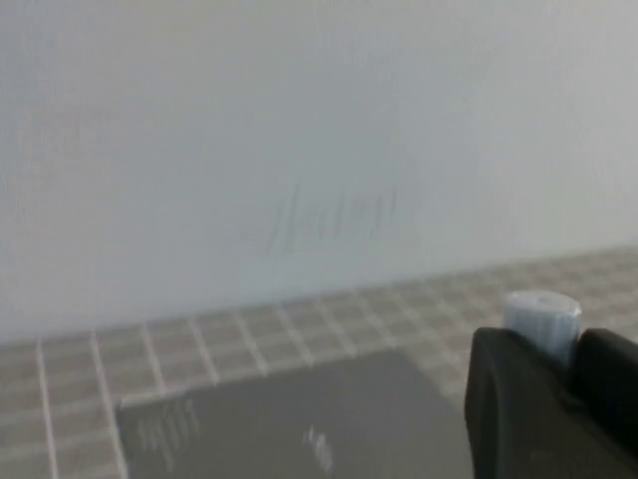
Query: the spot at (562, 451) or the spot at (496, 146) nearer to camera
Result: The spot at (562, 451).
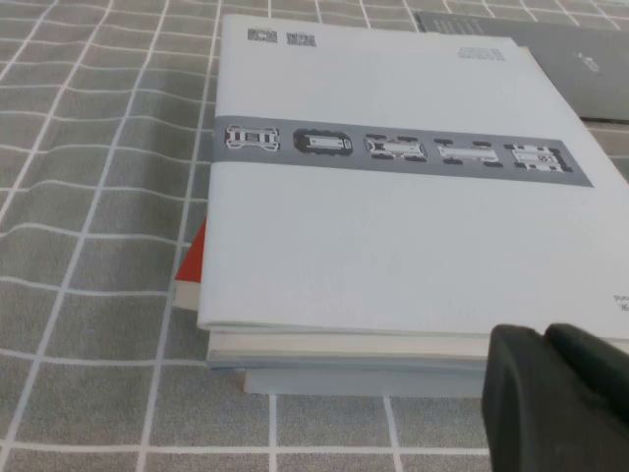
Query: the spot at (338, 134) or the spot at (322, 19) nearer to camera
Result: The spot at (338, 134).
